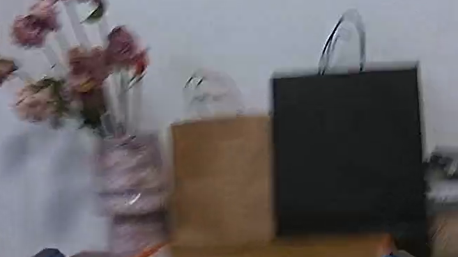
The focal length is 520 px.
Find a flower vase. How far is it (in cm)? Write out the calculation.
Location: (130, 164)
Endpoints: (100, 200), (167, 192)
Apparent span = sqrt((167 - 100)^2 + (200 - 192)^2) = 67 px
True span: about 12.6 cm
Depth = focal length * true span / apparent span = 520 * 12.6 / 67 = 97.8 cm
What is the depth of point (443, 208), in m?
0.79
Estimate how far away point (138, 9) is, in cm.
105.3
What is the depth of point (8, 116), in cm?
116.1
